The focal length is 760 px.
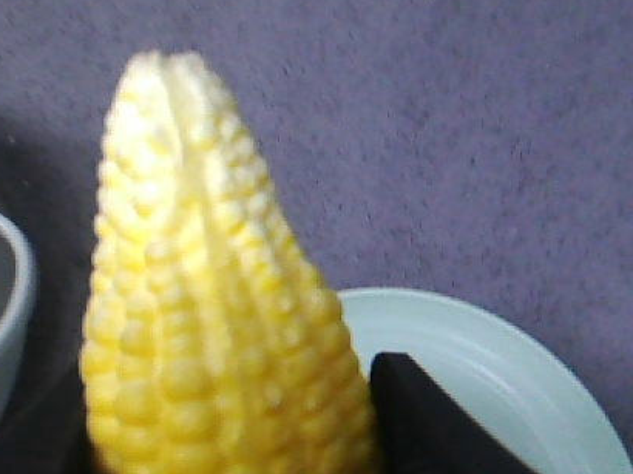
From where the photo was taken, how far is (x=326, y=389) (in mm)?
96

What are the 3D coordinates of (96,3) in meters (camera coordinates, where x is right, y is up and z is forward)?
(-0.138, 0.146, 0.469)

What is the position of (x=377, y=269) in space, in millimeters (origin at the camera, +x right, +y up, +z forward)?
(30, -16, 386)

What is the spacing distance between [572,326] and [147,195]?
32.5cm

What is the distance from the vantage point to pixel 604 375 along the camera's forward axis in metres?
0.372

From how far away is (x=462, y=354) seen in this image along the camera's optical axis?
0.353m

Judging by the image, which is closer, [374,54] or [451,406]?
[451,406]

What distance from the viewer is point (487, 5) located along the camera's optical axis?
47.6 cm

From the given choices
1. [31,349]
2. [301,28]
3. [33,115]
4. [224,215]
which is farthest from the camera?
[301,28]

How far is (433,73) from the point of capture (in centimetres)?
45.0

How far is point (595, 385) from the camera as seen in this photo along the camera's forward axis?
0.369 m

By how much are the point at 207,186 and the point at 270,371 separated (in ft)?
0.077

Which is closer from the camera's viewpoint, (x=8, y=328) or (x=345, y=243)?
(x=8, y=328)

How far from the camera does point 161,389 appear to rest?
8.8 centimetres

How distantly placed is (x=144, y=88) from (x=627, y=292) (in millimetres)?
345

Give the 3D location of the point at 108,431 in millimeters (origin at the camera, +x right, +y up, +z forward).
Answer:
(-25, -23, 90)

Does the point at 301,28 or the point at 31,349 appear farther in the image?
the point at 301,28

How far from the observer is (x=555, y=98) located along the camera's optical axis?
0.444m

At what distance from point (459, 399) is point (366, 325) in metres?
0.052

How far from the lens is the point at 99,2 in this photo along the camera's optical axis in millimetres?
469

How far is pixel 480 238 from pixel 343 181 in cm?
7.6

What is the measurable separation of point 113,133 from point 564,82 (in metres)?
0.398

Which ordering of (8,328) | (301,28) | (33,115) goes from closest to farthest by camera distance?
(8,328)
(33,115)
(301,28)
